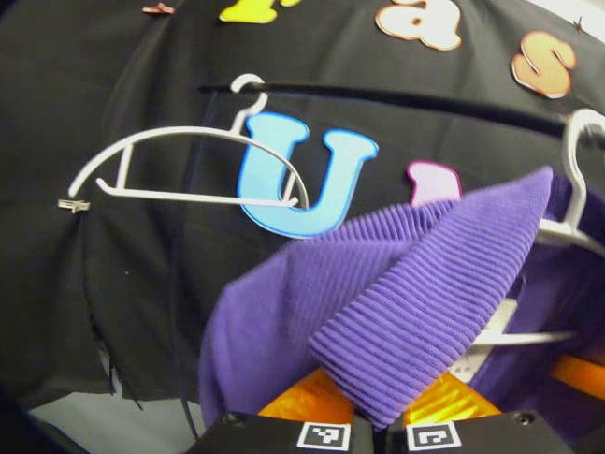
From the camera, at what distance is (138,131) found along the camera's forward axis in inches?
32.68

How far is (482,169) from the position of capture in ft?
2.11

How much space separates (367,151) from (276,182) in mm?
247

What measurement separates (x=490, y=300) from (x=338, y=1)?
984mm

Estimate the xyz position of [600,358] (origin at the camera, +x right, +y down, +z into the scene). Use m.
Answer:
(0.181, 0.108, 0.101)

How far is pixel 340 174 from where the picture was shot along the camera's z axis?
722 mm

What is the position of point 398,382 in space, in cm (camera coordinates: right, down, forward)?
(2.8, 6.0, 8.5)

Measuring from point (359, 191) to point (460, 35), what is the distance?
617 mm

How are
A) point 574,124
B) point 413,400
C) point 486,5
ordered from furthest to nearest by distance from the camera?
point 486,5
point 574,124
point 413,400

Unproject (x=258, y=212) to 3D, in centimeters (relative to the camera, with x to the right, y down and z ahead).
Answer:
(-11.5, -4.2, 77.1)

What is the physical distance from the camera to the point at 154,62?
800 millimetres

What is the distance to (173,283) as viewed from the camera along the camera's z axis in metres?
0.54

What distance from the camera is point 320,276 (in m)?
0.14

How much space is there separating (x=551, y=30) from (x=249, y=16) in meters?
1.02

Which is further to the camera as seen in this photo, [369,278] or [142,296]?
[142,296]

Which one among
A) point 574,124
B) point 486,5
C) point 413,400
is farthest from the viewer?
point 486,5

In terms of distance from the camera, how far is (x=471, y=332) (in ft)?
0.30

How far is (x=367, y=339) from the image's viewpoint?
9.7 cm

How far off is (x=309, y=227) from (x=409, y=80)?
20.19 inches

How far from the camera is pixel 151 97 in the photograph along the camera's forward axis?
811mm

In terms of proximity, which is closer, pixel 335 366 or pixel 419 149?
pixel 335 366

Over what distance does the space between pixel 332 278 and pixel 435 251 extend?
0.167ft

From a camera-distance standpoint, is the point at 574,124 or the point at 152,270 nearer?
the point at 574,124
